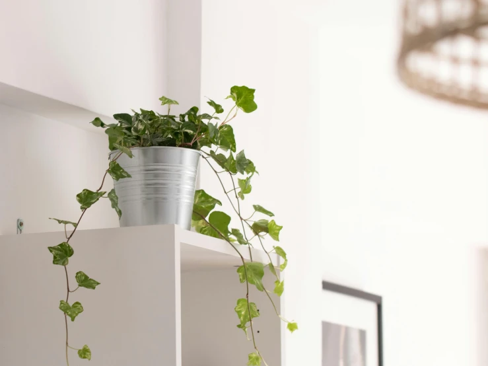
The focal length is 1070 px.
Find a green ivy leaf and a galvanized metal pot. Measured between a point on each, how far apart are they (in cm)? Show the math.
Green ivy leaf: at (245, 312), depth ≈ 165.9 cm
Galvanized metal pot: at (158, 185), depth ≈ 159.9 cm
Offset in the image plane ≈ 23.6 cm
Depth offset = 165.9 − 159.9 = 6.0 cm
Total distance = √(offset in the image plane² + depth offset²) = √(23.6² + 6.0²) = 24.4 cm
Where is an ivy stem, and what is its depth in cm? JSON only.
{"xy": [246, 279], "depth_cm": 165.7}
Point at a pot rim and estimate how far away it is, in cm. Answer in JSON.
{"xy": [157, 147], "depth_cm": 160.1}
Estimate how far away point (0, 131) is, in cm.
173.0
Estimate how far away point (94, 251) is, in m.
1.587
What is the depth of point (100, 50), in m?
1.902
